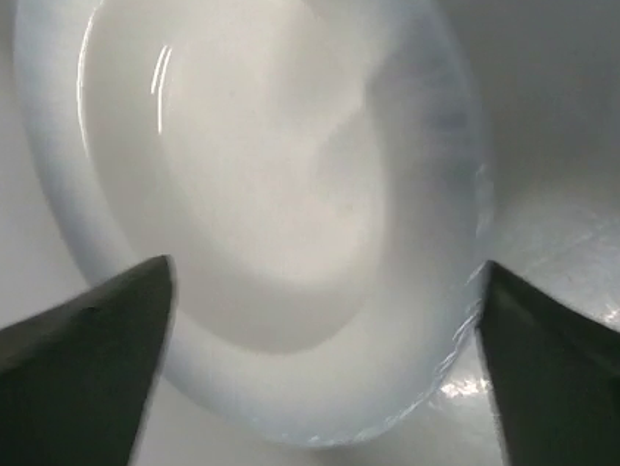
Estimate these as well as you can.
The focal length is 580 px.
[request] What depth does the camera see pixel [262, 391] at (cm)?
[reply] 20.1 cm.
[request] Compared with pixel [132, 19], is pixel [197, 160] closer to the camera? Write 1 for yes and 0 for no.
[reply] 0
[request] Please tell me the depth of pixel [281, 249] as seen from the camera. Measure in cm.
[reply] 21.7 cm.
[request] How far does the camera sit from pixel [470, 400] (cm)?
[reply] 20.5 cm.
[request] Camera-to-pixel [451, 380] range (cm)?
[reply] 20.6 cm.
